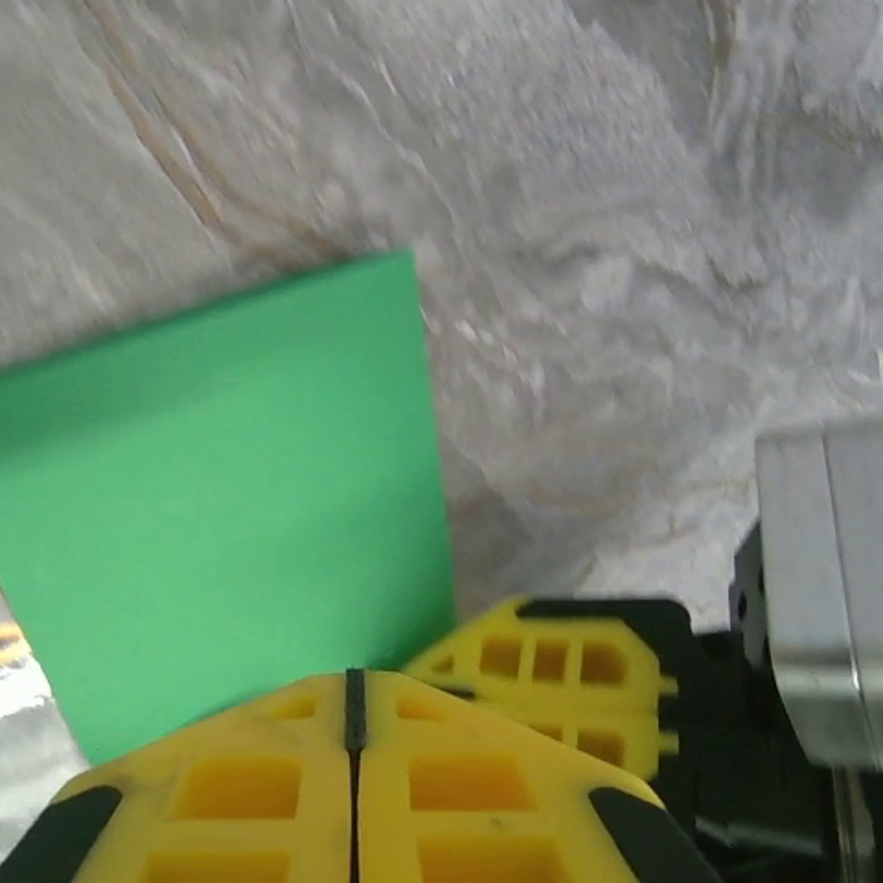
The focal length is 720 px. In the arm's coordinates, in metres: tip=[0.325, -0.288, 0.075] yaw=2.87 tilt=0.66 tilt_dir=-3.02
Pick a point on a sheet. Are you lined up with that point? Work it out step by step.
Sheet: pixel (208, 499)
Where the gripper would land if lowered straight down: (171, 569)
Gap right in the image ≈ 0.008 m
Gap up in the image ≈ 0.013 m
Image right, in the arm's axes = (cos(yaw), sin(yaw)) = (cos(2.87), sin(2.87)) = (-0.963, 0.268)
Image up, in the arm's axes = (-sin(yaw), cos(yaw)) = (-0.268, -0.963)
Move = gap right × image right + gap up × image up = 0.008 × (-0.963, 0.268) + 0.013 × (-0.268, -0.963) = (-0.011, -0.010) m
Goal = tip + move = (0.325, -0.288) + (-0.011, -0.010) = (0.314, -0.298) m
Length of the move = √((-0.011)² + (-0.010)²) = 0.015 m
Lined up (within 0.02 m)? 0.015 < 0.02, so yes
